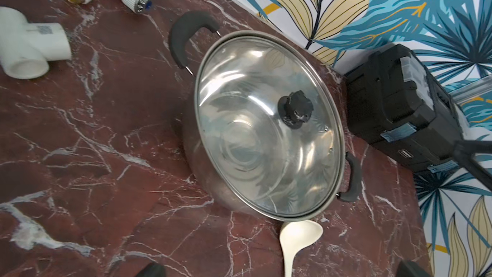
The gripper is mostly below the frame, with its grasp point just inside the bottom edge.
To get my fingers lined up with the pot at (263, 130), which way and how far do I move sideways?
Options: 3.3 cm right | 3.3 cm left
3.3 cm left
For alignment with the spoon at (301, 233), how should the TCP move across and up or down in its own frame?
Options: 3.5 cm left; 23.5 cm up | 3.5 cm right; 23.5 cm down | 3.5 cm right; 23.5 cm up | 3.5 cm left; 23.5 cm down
3.5 cm right; 23.5 cm down
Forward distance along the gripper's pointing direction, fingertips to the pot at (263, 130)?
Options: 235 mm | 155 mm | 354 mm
354 mm
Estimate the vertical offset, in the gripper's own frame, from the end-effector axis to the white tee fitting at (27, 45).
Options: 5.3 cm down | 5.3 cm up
5.3 cm up
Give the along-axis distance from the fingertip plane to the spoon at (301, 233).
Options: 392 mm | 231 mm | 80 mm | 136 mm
231 mm
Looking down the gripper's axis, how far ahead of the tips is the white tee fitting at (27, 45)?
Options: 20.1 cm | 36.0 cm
20.1 cm
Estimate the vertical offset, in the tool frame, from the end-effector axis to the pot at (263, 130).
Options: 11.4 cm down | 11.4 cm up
11.4 cm down
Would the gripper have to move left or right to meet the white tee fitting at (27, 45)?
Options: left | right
left
